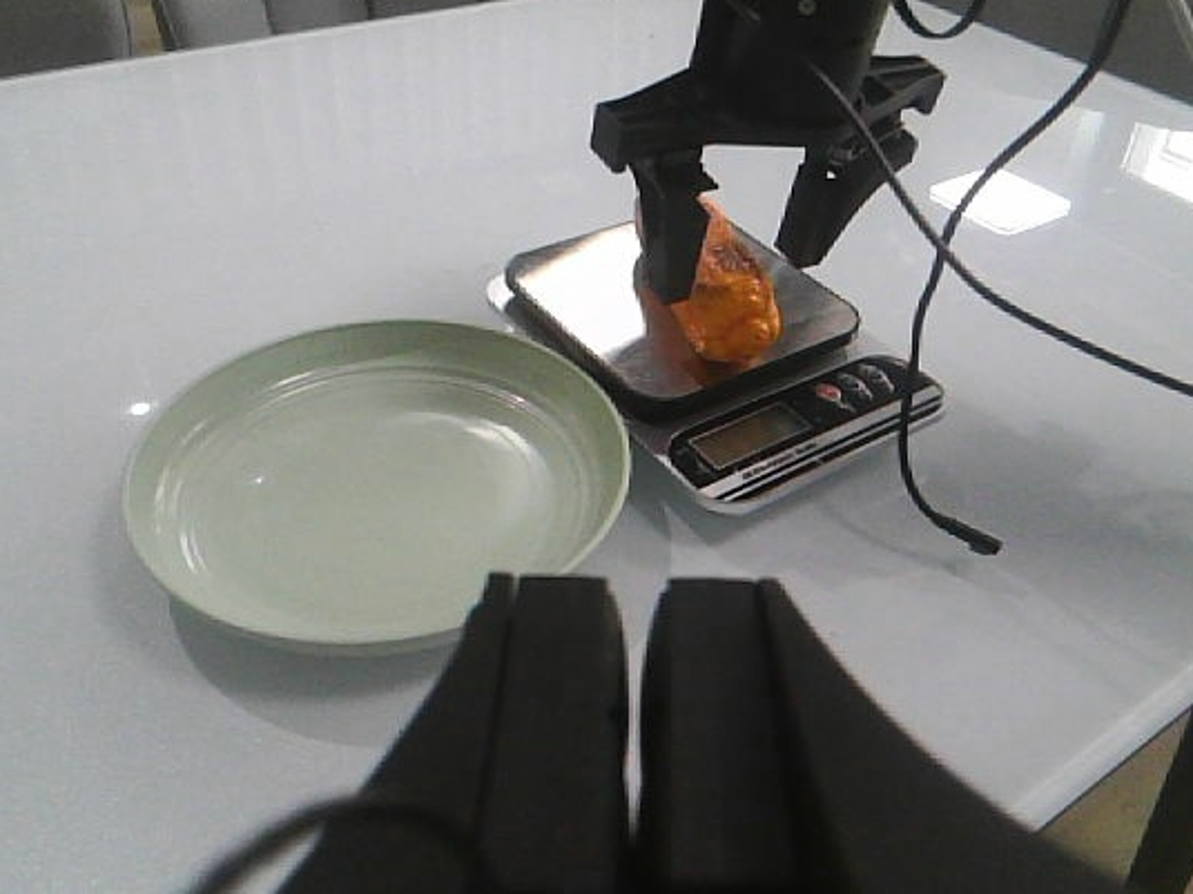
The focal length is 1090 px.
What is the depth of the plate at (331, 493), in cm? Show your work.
Physical size: about 19.2 cm
Edge pixels: (125, 487), (625, 487)
Apparent size = 625 - 125 = 500 px
Distance = focal length * physical size / apparent size = 1090 * 19.2 / 500 = 41.9 cm
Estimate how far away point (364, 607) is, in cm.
40.7
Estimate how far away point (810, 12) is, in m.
0.388
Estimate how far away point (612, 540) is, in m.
0.451
